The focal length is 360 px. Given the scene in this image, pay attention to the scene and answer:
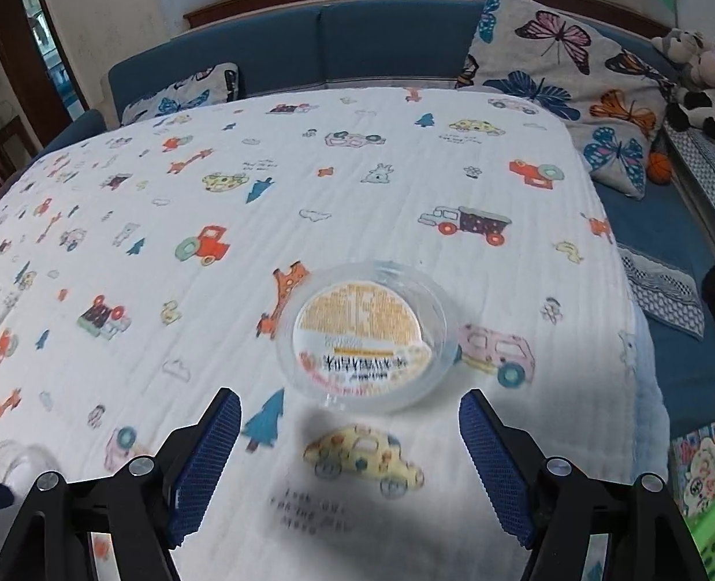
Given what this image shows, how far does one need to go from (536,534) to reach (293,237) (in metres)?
0.199

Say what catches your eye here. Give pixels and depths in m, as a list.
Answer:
- yellow-and-white printed lid [364, 339]: 0.144 m
- blue sofa [347, 50]: 0.911 m

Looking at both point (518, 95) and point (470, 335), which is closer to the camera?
point (470, 335)

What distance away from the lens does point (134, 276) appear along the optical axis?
0.713 feet

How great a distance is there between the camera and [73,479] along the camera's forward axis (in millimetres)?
129

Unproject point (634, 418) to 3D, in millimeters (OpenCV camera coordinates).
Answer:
(130, 58, 121)

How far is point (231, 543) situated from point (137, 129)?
0.548 meters

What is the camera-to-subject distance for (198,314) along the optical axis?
0.189 metres

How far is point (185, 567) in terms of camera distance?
4.14 inches

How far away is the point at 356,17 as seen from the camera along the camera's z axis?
83.5 cm

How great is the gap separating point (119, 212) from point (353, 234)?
0.767 feet

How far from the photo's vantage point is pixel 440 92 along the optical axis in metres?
0.339

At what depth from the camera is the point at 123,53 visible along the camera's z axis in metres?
1.116

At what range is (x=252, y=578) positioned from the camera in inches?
4.07

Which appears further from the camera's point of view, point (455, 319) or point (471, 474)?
point (455, 319)

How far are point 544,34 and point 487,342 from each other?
0.928 meters

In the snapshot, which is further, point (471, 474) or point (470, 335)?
point (470, 335)

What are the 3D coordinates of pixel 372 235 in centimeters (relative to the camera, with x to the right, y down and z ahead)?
(0.9, -3.3, 21.1)
